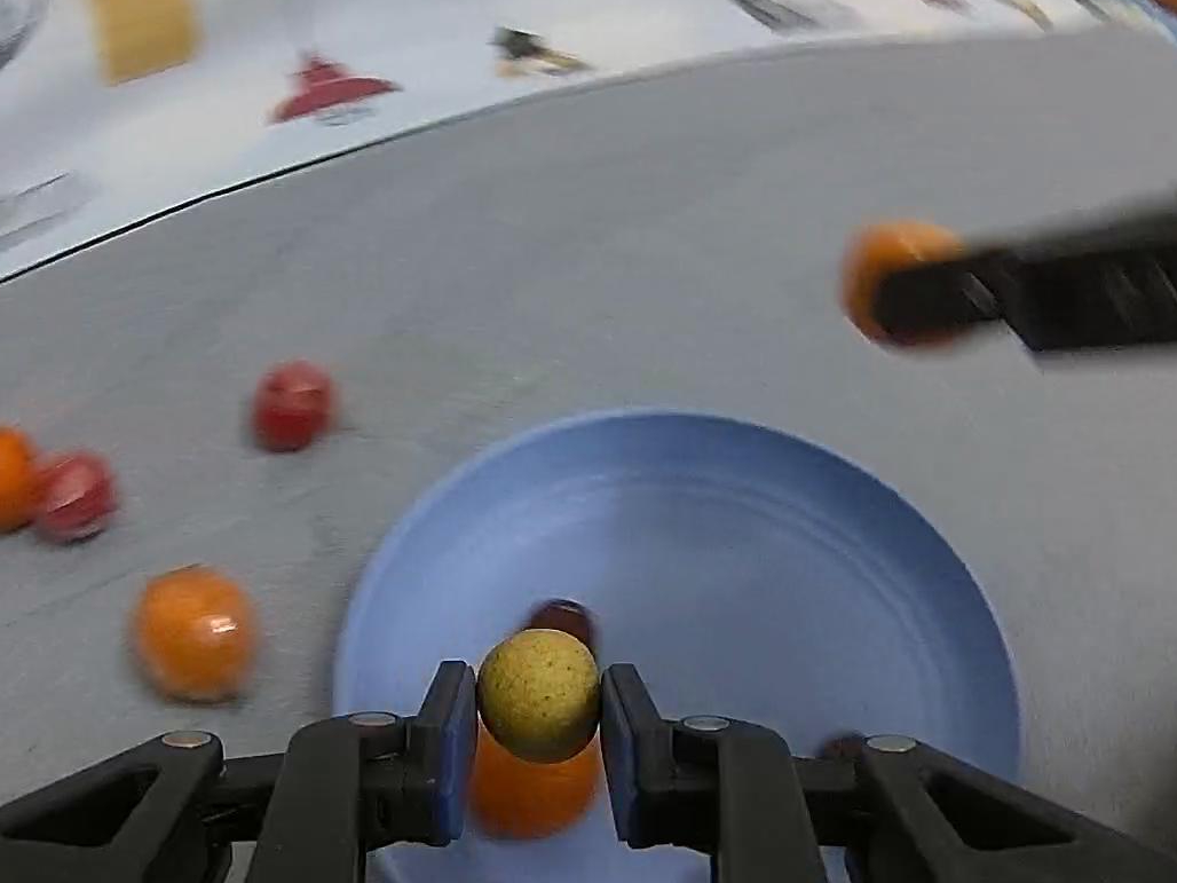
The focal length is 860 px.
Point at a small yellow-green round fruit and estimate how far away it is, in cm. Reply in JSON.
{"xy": [539, 680], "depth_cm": 13.8}
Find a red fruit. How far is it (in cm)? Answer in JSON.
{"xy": [297, 391], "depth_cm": 30.7}
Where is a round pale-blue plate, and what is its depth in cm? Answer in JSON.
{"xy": [761, 577], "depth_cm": 28.1}
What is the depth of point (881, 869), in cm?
7.9
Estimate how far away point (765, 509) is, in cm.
29.5
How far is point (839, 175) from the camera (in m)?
0.459
